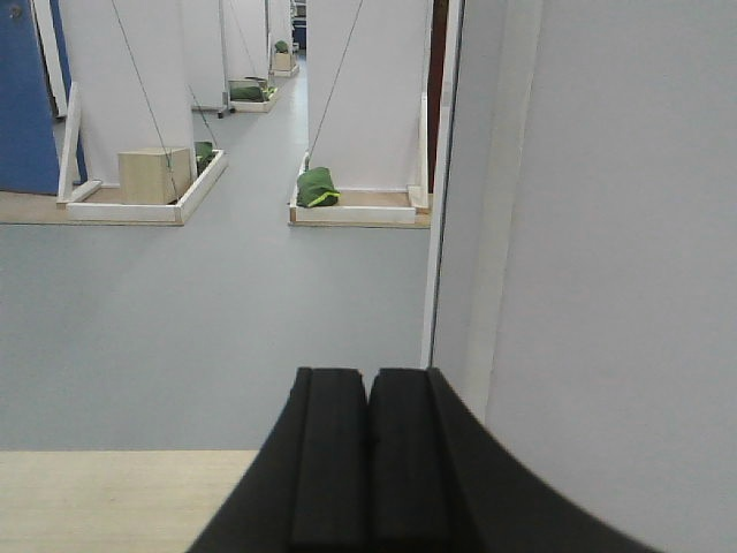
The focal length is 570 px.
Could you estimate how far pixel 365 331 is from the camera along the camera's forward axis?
71.97 inches

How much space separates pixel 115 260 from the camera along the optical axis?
2.285m

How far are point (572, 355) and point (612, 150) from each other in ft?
0.664

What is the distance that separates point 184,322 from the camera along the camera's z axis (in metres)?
1.868

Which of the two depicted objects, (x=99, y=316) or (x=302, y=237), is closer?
(x=99, y=316)

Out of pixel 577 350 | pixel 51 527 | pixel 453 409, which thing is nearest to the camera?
pixel 453 409

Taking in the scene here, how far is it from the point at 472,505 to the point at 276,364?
1.634 metres

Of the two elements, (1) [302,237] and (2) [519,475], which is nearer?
(2) [519,475]

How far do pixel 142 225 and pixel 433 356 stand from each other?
238.4 cm

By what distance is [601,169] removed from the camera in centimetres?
49.1

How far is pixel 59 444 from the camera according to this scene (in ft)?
4.424

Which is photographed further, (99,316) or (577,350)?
(99,316)

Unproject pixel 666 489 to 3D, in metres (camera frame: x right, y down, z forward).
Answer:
(0.323, 0.255, 0.641)

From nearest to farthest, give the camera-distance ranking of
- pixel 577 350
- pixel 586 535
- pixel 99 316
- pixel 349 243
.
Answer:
pixel 586 535
pixel 577 350
pixel 99 316
pixel 349 243

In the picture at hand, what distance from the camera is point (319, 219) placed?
2676mm

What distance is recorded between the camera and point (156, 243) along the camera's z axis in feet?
8.040

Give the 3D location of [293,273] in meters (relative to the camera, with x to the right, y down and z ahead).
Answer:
(-0.300, 0.062, 2.197)

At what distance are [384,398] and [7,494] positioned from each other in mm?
1392

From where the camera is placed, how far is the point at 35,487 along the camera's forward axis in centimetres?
120.1

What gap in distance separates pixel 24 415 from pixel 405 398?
5.375 ft

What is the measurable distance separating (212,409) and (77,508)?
382mm

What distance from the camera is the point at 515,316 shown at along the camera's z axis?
21.40 inches

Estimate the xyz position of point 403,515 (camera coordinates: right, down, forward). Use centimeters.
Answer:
(0.4, 3.4, 7.7)
